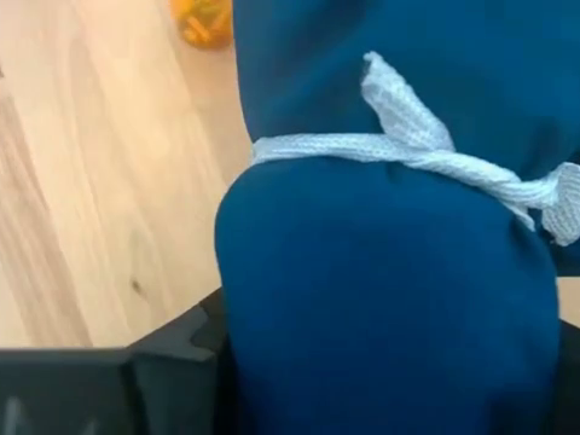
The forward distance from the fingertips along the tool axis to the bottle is 0.159 metres.
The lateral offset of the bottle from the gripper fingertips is 0.072 metres left.
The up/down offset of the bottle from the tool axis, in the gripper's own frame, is 0.076 metres up.
